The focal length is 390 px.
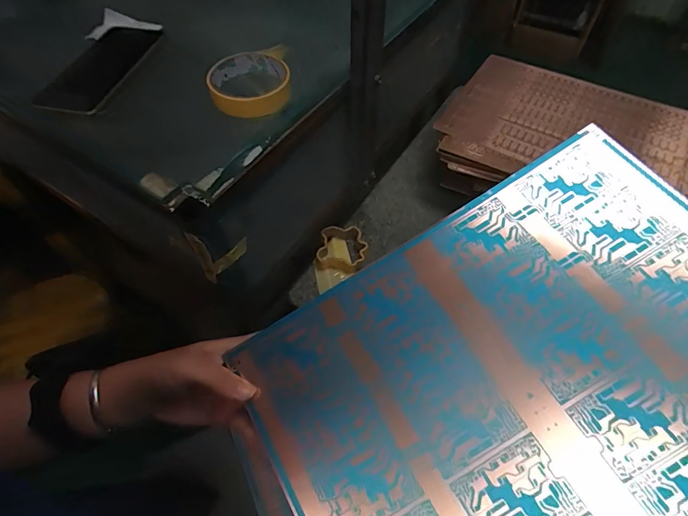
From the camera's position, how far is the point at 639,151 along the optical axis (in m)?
0.558

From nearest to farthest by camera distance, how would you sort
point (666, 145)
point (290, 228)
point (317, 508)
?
point (317, 508), point (290, 228), point (666, 145)

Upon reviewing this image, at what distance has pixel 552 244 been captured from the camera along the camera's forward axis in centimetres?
31.5

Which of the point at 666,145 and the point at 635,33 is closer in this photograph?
the point at 666,145

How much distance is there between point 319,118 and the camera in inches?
16.53

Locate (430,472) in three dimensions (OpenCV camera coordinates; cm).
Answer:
(6.1, 15.1, 27.8)

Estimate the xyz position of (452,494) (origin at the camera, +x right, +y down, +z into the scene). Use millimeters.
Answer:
(75, 163, 271)

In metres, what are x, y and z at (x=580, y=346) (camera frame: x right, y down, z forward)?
(0.170, 0.063, 0.284)

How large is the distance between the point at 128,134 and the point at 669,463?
52.7 centimetres

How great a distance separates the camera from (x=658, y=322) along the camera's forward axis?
278mm

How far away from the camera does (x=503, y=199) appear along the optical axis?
0.338 m

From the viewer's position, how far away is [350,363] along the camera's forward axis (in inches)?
12.33

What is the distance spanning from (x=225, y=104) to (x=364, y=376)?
11.47 inches

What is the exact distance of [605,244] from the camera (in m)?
0.306

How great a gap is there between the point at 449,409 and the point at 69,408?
30.6 cm

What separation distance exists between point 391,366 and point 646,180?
0.253m

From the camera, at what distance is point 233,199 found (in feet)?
1.231

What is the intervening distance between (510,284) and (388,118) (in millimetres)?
415

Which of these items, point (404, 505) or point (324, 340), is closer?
point (404, 505)

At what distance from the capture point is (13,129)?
17.61 inches

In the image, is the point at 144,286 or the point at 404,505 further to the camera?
the point at 144,286

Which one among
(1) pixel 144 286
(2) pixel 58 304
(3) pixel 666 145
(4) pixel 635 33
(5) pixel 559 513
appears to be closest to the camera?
(5) pixel 559 513

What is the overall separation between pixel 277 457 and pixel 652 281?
1.014 feet
